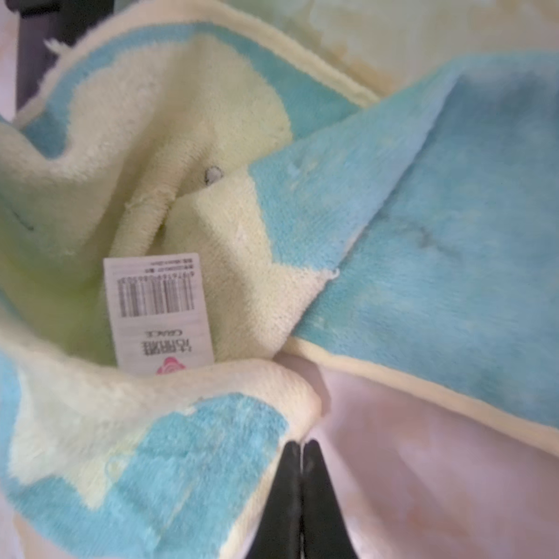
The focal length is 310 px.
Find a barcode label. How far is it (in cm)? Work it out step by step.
Position in the image: (151, 296)
Edge pixels: (154, 275), (158, 314)
Apparent span = √((158 - 154)² + (314 - 275)²) = 39 px
True span ≈ 1.2 cm
Depth = focal length × true span / apparent span = 310 × 1.2 / 39 = 9.5 cm
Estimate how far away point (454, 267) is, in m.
0.097
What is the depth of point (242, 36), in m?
0.105
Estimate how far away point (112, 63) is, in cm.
9.2
